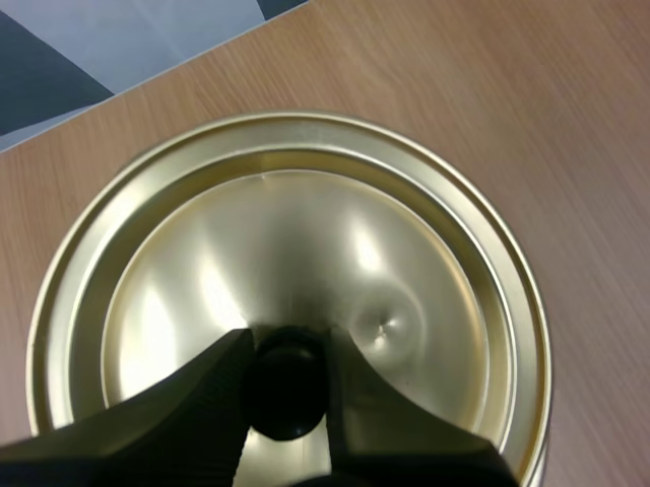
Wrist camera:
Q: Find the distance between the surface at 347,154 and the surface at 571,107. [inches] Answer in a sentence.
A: The segment joining the surface at 347,154 and the surface at 571,107 has a length of 6.1 inches.
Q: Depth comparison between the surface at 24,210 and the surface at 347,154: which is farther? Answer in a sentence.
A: In this photo, of the surface at 24,210 and the surface at 347,154, the more distant one is the surface at 24,210.
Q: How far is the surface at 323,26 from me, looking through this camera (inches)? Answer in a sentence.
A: The camera's distance to the surface at 323,26 comes out to 10.3 inches.
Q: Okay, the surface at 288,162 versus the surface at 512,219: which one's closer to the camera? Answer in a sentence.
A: Between the surface at 288,162 and the surface at 512,219, the one more in the foreground is the surface at 288,162.
